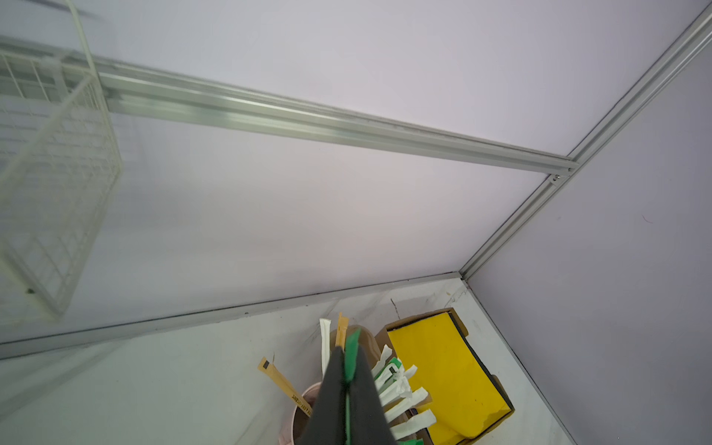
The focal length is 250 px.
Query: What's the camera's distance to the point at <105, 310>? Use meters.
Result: Roughly 0.400 meters.
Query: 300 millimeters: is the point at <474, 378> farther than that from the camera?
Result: yes
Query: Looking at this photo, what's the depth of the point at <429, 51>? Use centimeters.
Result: I'd estimate 29.3 centimeters.
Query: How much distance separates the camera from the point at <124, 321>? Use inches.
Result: I'd say 17.0 inches.
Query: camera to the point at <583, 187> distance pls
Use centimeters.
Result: Looks like 56.0 centimeters.
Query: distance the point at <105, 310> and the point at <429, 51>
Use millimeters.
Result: About 591 millimeters, straight-line.
